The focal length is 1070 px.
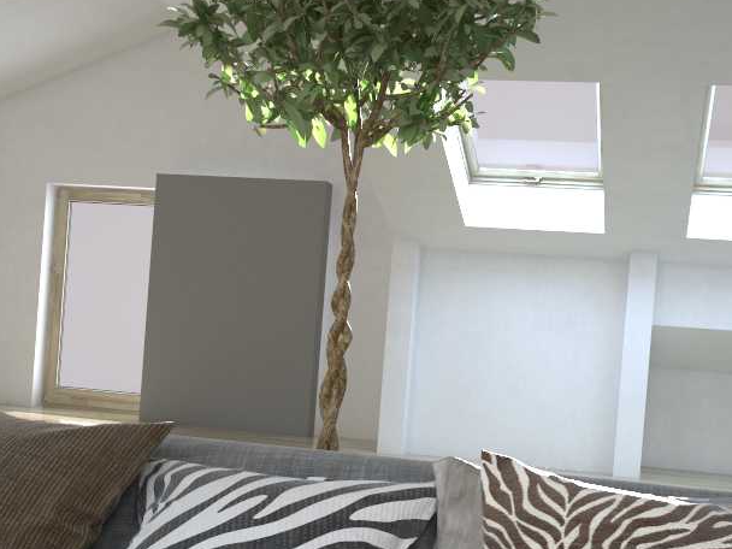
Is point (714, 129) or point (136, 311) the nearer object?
point (714, 129)

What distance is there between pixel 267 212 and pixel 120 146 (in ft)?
5.77

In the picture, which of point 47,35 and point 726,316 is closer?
point 726,316

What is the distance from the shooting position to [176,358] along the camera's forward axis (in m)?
9.68

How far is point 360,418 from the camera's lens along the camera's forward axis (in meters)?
9.52

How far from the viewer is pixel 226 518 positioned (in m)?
1.66

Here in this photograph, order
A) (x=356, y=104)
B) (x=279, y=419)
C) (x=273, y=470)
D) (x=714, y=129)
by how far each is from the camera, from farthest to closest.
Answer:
1. (x=279, y=419)
2. (x=714, y=129)
3. (x=356, y=104)
4. (x=273, y=470)

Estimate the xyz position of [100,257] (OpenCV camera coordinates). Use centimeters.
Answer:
(-257, -16, 1054)

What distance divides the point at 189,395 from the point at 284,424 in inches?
36.6

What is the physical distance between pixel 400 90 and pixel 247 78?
46 centimetres

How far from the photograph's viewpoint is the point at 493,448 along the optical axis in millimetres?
8351

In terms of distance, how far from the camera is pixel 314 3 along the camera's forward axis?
2304 millimetres

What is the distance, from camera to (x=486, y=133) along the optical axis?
302 inches

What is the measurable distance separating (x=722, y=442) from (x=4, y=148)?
23.7ft

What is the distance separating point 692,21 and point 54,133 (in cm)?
675

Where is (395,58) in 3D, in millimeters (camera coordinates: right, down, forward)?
(63, -452, 2289)

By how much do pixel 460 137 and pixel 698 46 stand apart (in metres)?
2.19

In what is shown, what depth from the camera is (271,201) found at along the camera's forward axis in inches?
376

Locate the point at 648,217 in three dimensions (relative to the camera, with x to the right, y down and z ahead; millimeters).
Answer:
(2004, -405, 7552)

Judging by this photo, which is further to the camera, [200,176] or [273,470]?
[200,176]

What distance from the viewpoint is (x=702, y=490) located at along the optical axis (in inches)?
69.7

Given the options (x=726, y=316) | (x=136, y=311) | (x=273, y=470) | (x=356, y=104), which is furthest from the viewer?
(x=136, y=311)

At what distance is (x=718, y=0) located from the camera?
5476 millimetres
